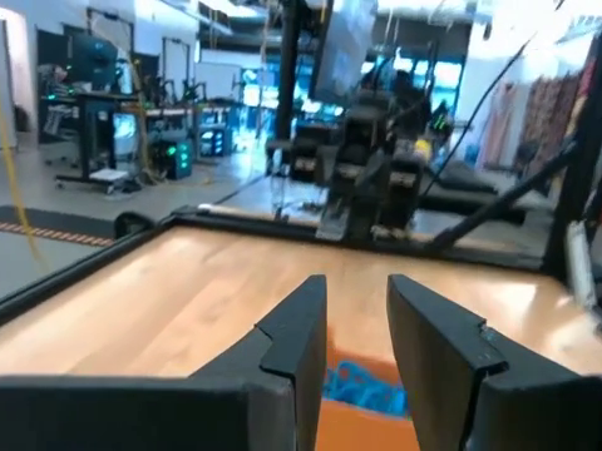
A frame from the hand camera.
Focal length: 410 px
Do you know how far the fingertips are from the orange basket at <355, 430> (cm)? Round it. Format: JSON -> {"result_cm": 21}
